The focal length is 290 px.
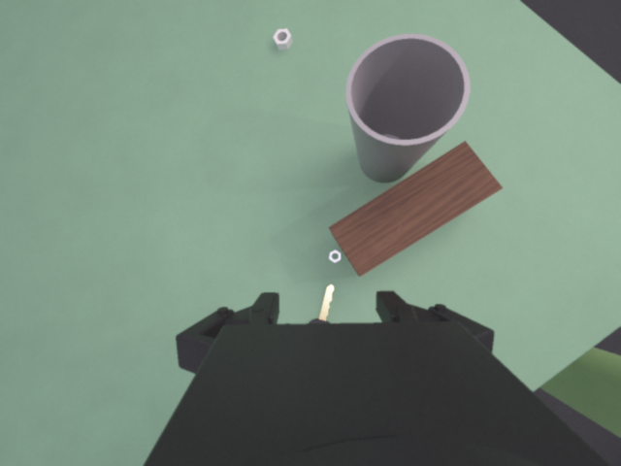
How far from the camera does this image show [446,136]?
25.8cm

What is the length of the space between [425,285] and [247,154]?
0.205 metres

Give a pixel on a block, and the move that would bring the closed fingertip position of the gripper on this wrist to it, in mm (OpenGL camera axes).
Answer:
(414,208), offset (67, 54, -56)

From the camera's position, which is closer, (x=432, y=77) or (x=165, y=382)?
(x=432, y=77)

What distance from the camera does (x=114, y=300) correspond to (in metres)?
0.282

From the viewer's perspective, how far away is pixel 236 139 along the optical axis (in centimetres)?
28.7

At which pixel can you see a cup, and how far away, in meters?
(404, 102), 0.216 meters

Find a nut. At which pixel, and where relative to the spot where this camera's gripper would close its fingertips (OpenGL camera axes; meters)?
[332, 259], offset (0.010, 0.012, -0.101)

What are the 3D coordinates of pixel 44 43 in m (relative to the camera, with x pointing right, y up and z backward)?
(-0.316, 0.225, -0.338)

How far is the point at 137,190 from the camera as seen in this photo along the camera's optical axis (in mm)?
295

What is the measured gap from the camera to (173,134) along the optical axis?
0.298 metres

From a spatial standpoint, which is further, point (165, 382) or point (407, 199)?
point (165, 382)

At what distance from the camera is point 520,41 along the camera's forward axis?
259 millimetres

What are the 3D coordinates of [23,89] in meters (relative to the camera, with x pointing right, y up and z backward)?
(-0.335, 0.167, -0.333)

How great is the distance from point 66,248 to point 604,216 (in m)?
0.499

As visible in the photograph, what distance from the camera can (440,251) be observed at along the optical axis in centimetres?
24.5

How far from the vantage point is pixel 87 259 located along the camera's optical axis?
29.2 centimetres

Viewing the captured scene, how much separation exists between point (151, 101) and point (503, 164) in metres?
0.352

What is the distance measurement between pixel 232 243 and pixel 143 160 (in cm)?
13.4

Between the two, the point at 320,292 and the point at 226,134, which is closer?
the point at 320,292
